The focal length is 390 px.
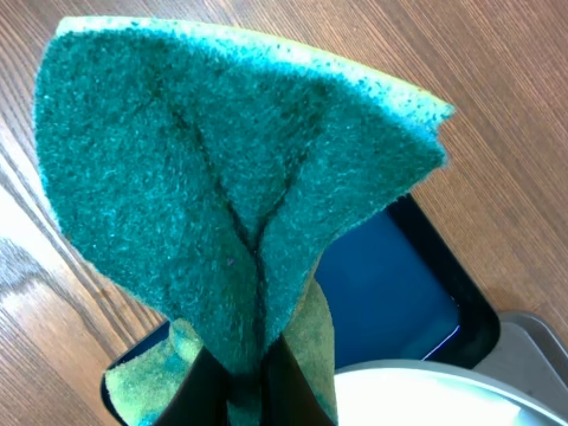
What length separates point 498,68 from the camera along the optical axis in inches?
14.17

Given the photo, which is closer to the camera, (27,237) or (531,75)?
(27,237)

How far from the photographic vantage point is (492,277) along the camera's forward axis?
14.32 inches

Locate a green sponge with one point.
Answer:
[225,201]

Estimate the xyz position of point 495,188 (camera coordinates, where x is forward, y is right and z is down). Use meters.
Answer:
(0.362, 0.188, -0.022)

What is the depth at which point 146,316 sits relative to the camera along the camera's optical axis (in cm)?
30.0

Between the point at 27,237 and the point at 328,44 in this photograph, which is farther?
the point at 328,44

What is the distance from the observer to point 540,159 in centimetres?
37.1

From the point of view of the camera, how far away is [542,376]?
37.3 cm

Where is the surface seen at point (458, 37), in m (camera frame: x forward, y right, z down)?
(0.351, 0.152, -0.155)

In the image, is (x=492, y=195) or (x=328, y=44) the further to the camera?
(x=492, y=195)

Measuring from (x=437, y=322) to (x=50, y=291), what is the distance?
1.059 feet

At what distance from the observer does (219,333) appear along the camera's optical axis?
0.246 feet

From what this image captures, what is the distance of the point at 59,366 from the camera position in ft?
0.941

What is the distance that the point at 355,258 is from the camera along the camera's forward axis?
0.330 metres

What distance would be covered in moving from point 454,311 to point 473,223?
80mm

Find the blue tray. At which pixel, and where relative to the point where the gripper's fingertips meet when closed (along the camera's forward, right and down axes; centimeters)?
(389, 284), offset (24.2, 9.9, 2.7)

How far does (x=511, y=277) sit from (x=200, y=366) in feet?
1.217

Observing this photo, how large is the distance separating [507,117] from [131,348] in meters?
0.380
